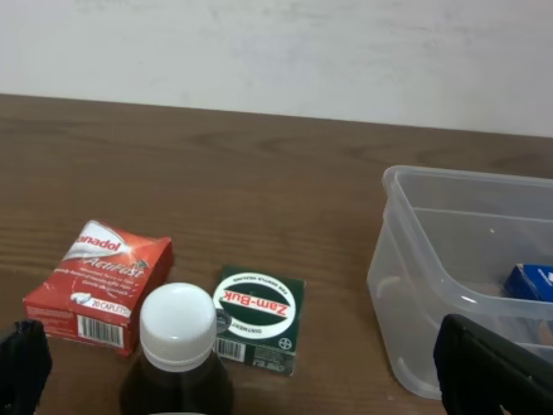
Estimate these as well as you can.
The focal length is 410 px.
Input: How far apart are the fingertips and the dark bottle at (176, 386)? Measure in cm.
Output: 8.4 cm
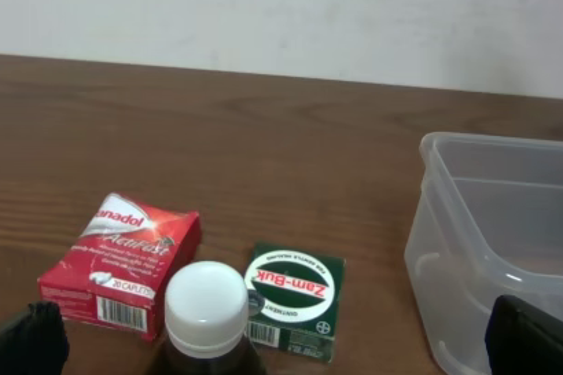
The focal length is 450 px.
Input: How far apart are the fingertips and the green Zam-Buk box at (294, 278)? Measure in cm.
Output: 18.9 cm
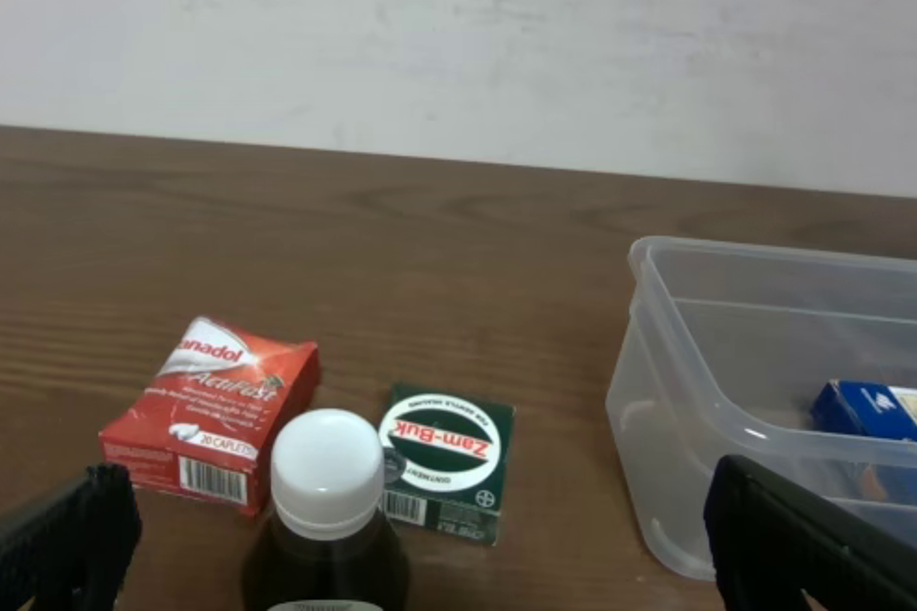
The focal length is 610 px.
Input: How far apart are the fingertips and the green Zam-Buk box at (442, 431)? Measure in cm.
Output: 18.9 cm
